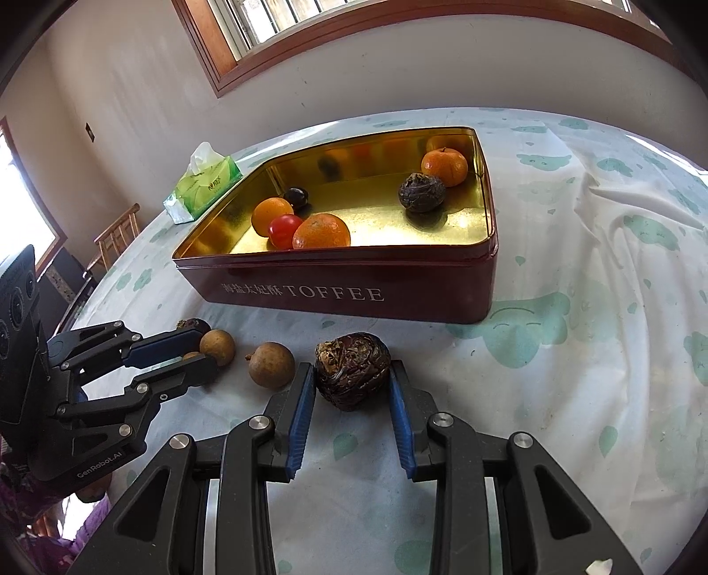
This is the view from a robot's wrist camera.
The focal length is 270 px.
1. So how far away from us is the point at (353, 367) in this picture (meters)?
approx. 0.107m
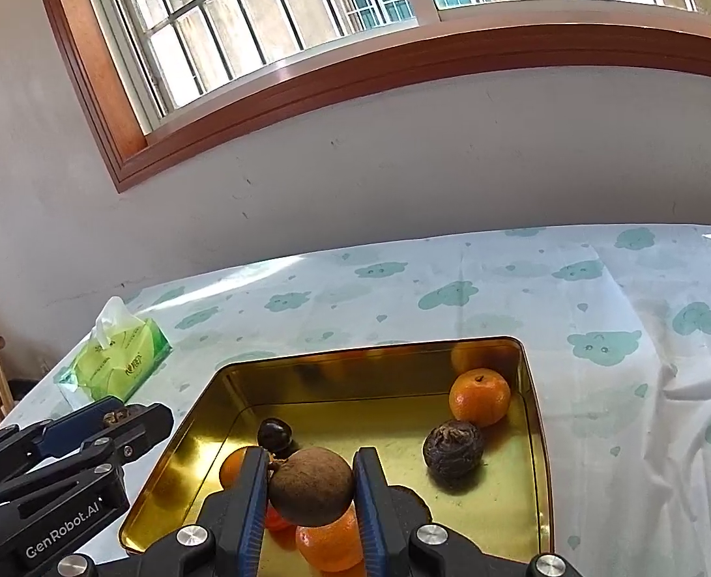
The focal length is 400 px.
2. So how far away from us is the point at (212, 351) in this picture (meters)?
approx. 0.444m
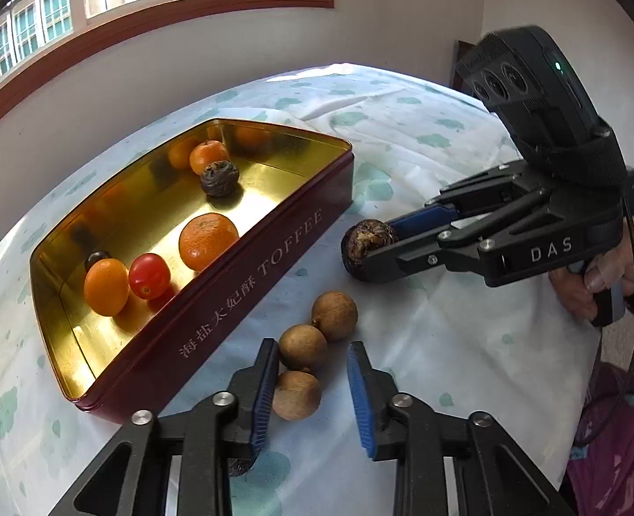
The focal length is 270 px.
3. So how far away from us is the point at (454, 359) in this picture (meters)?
approx. 0.129m
